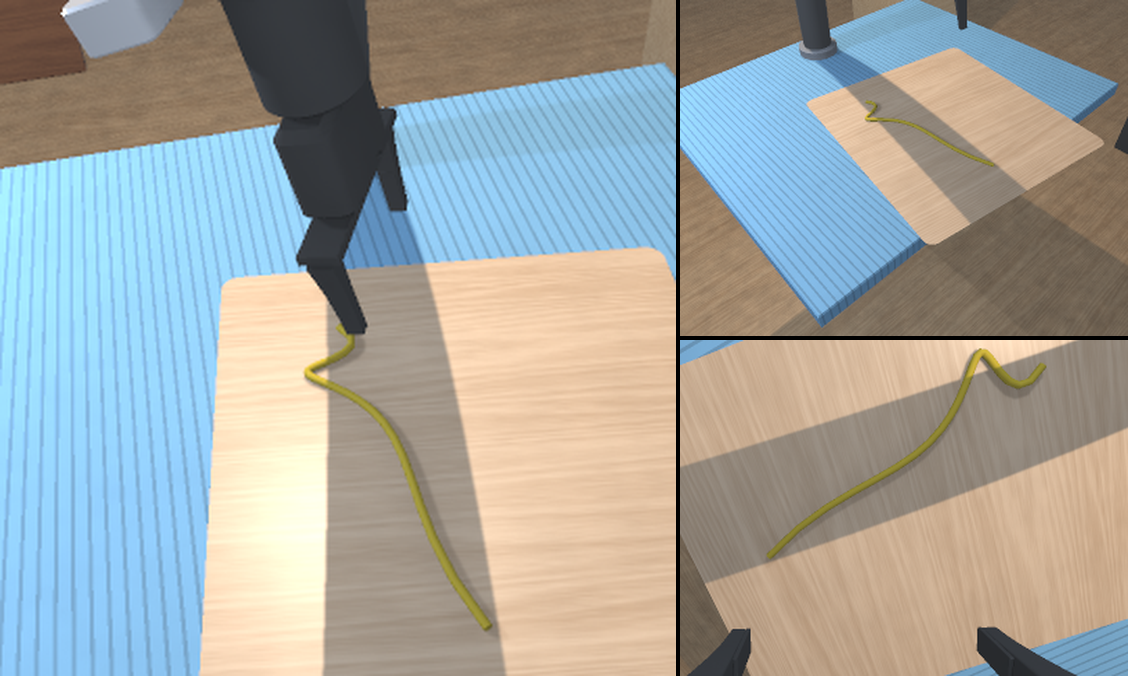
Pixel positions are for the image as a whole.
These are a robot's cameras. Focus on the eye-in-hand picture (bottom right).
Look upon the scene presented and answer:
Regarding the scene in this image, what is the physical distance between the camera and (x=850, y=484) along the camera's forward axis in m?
0.407

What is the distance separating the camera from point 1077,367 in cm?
43.0

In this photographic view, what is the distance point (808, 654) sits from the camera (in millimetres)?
450

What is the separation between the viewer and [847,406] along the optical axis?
1.265ft

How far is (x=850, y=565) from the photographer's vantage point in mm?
431

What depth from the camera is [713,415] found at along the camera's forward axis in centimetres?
35.6

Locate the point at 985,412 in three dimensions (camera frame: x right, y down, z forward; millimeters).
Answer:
(67, -84, 420)

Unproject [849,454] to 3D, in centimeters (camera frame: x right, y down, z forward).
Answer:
(-5.2, -4.9, 39.8)

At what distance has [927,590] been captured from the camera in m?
0.462

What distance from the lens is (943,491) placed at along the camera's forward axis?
43.3cm

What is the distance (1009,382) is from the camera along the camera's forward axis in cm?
41.1

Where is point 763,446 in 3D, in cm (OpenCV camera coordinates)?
(-12.6, -5.6, 37.5)
